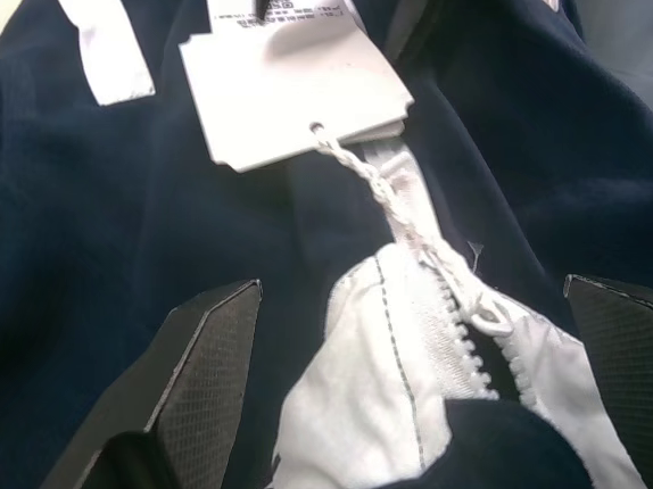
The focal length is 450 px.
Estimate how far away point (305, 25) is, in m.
0.178
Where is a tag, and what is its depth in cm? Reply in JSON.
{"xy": [274, 80], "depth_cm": 15.7}
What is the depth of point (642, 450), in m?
0.076
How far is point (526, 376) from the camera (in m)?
0.106
